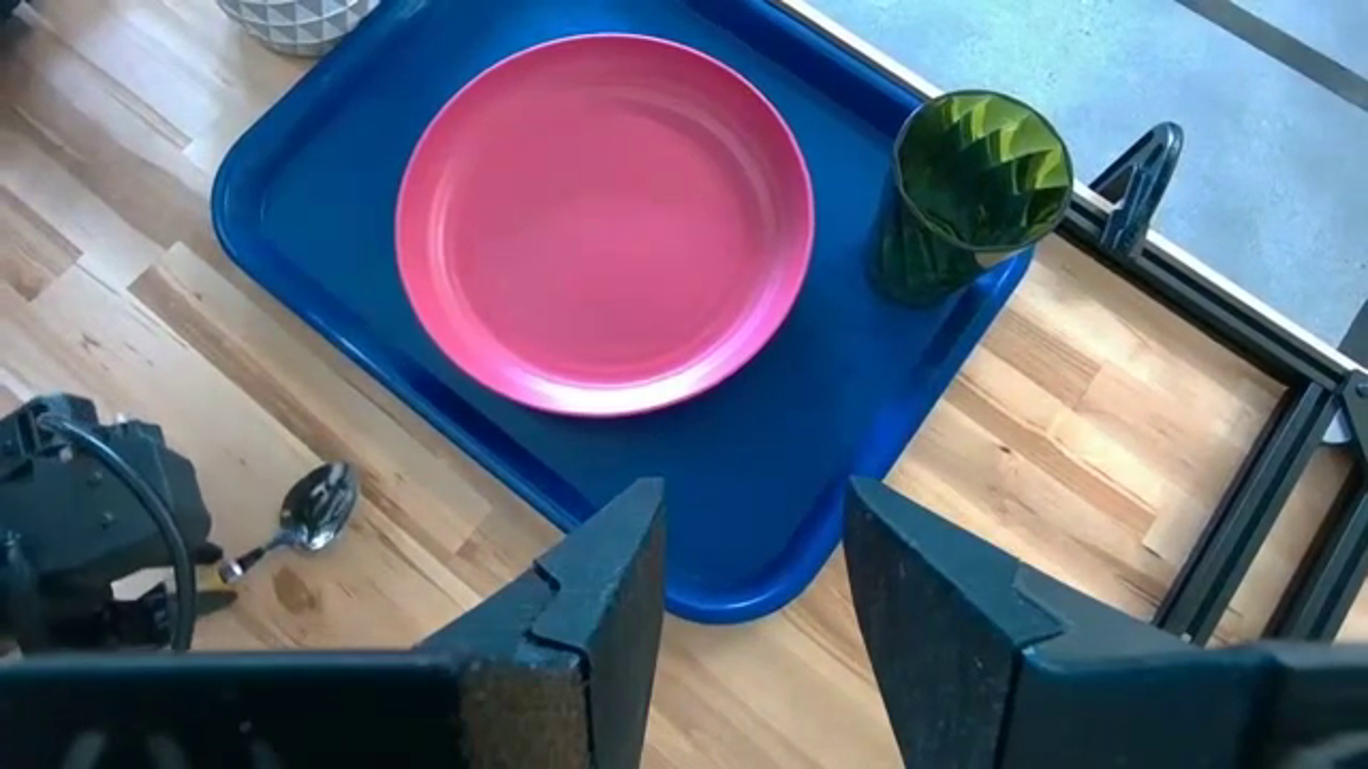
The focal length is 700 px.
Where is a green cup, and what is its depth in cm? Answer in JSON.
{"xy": [980, 180], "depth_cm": 39.6}
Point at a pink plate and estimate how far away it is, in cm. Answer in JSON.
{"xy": [605, 223], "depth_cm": 44.8}
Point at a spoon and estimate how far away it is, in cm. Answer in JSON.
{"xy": [321, 500], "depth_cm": 40.8}
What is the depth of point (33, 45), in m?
0.487
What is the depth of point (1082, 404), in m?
0.436
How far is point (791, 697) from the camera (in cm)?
39.3
